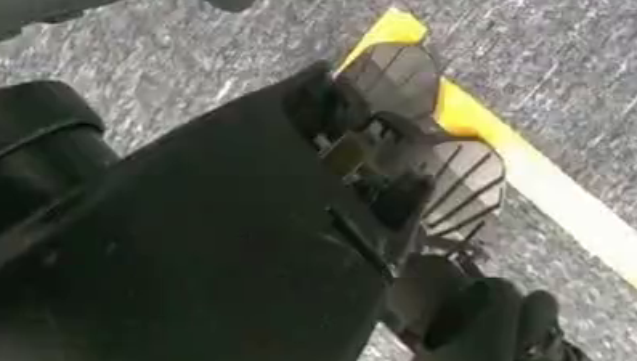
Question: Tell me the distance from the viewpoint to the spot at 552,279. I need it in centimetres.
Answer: 61.3

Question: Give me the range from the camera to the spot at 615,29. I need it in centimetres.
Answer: 55.1

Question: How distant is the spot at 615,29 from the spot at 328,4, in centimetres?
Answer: 24.3

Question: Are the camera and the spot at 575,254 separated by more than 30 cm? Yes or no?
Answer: Yes

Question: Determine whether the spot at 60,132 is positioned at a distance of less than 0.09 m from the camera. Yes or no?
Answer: No

